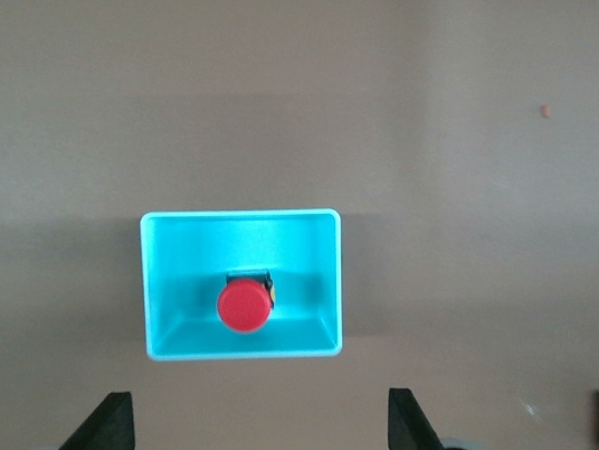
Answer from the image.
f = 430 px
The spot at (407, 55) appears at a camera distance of 380 mm.
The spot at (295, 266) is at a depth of 383 mm.
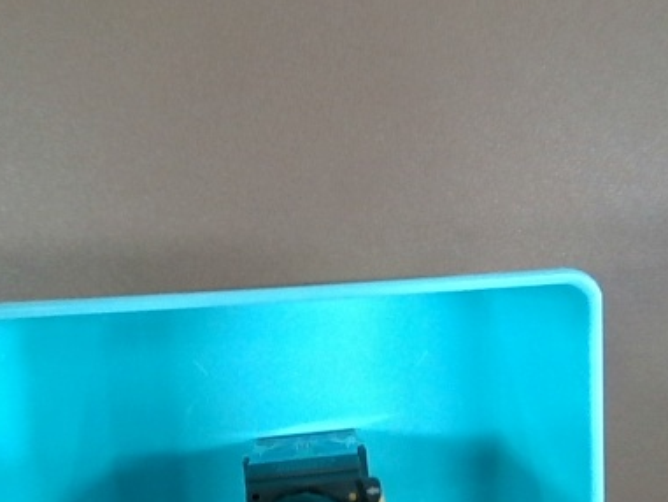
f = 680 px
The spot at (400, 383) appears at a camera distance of 217 mm.
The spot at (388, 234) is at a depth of 216 mm.
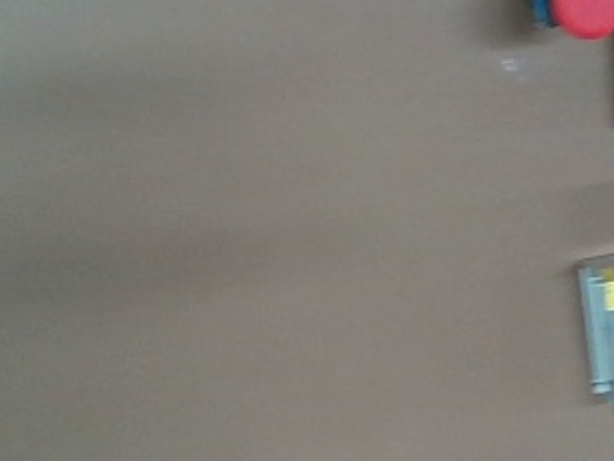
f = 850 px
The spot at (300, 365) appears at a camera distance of 554 mm.
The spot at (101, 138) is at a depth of 506 mm.
